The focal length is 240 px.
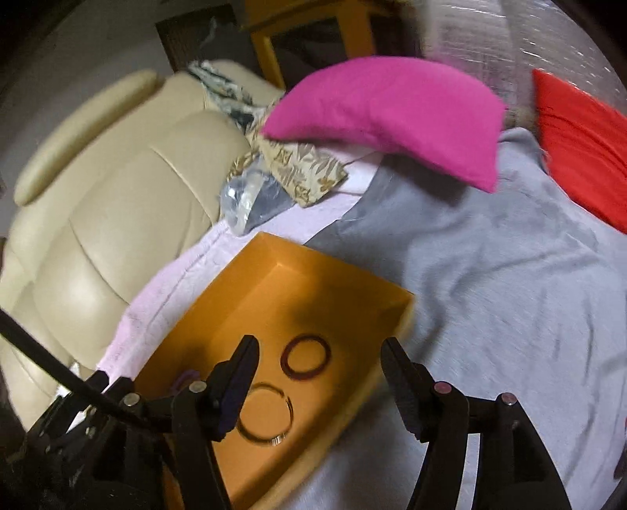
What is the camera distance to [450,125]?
220 millimetres

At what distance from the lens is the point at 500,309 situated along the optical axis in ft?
0.682

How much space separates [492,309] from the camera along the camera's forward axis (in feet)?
0.692

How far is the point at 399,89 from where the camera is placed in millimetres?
244

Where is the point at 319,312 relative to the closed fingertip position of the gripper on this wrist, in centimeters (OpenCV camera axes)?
(0.1, 0.3, 13.5)

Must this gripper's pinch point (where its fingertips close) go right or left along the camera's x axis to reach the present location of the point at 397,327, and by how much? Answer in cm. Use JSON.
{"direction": "right", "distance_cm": 5.9}

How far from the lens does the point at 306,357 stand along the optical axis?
0.768 ft

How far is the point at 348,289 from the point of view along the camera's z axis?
0.811ft

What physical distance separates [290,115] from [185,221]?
0.282m

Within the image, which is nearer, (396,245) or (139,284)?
(396,245)

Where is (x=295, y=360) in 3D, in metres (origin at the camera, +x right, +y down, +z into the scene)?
(-0.023, 0.086, 0.235)

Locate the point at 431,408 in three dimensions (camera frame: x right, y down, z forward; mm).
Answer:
(38, 44, 66)

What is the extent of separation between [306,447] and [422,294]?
0.195 meters

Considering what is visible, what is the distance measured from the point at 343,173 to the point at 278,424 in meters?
0.379

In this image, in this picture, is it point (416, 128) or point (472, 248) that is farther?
point (472, 248)

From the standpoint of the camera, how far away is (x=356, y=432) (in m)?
0.176

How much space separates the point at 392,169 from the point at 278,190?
0.677ft

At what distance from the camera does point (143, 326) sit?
1.113 ft

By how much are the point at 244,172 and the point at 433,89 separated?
36.7 cm

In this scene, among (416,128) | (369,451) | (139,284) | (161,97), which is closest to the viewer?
(369,451)

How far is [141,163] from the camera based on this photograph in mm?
359

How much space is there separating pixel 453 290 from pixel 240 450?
284 millimetres

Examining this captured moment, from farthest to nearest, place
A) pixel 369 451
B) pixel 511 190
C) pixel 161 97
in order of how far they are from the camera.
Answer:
1. pixel 161 97
2. pixel 511 190
3. pixel 369 451

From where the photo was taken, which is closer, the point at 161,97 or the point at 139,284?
the point at 139,284

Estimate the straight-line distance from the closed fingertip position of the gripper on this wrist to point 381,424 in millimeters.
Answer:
117

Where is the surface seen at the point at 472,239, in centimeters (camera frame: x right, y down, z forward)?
(21.2, -5.1, 27.8)

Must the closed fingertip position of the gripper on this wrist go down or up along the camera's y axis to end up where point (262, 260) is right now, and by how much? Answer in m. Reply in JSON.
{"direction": "up", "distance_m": 0.057}
